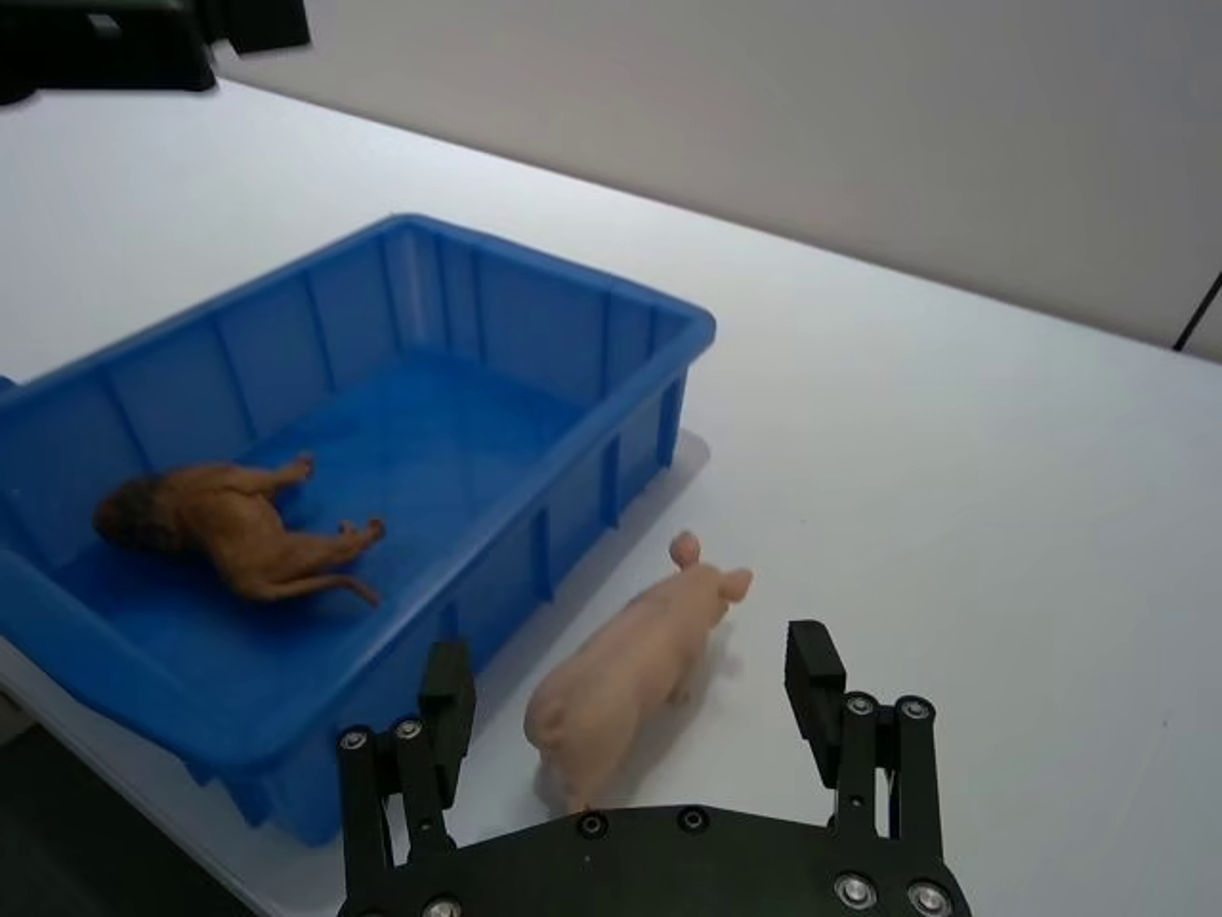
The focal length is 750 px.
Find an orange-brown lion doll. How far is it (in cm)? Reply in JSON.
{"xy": [239, 526], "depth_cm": 26.1}
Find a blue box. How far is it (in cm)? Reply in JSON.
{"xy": [556, 268], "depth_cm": 34.3}
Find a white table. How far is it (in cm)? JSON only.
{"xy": [993, 497], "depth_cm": 35.1}
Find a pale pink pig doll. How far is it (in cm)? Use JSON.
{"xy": [621, 669], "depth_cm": 21.3}
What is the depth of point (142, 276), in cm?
47.0
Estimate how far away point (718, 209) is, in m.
0.578
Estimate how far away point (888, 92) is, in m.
0.475
